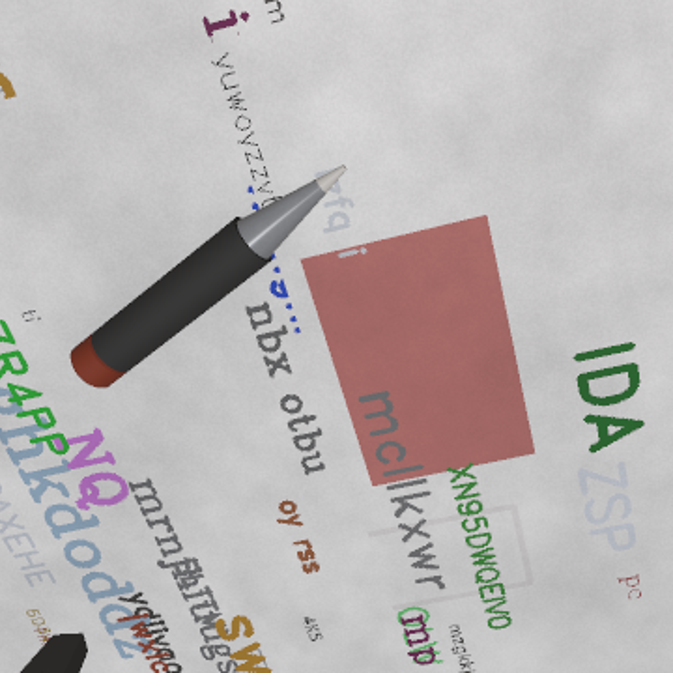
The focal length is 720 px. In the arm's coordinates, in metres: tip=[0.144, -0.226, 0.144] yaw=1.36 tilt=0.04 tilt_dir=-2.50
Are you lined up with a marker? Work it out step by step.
Marker: at (193, 285)
Going straight down, the gripper lands at: (395, 342)
Offset right in the picture ≈ -0.055 m
Offset up in the picture ≈ 0.025 m
Picture right, in the arm's axes = (cos(yaw), sin(yaw)) = (cos(1.36), sin(1.36)) = (0.209, 0.978)
Picture up, in the arm's axes = (-sin(yaw), cos(yaw)) = (-0.978, 0.209)
Move = offset right * picture right + offset up * picture up = -0.055 * (0.209, 0.978) + 0.025 * (-0.978, 0.209) = (-0.036, -0.049) m
Goal = tip + move = (0.144, -0.226) + (-0.036, -0.049) = (0.108, -0.275) m
Length of the move = sqrt((-0.036)^2 + (-0.049)^2) = 0.061 m
Lined up (within 0.02 m)? 0.061 >= 0.02, so no
